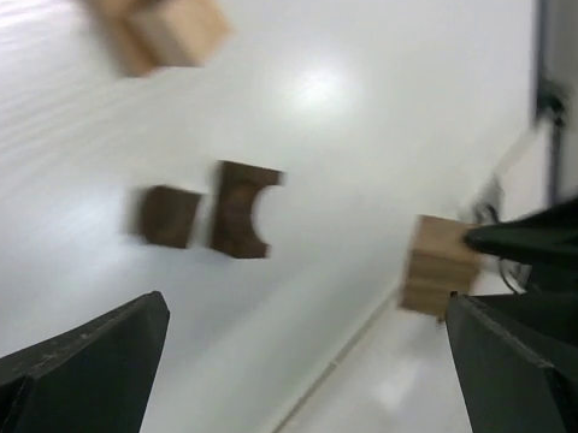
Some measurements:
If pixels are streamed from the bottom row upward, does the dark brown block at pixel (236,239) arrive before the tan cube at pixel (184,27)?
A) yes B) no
A

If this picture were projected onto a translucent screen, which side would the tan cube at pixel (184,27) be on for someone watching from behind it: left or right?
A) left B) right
B

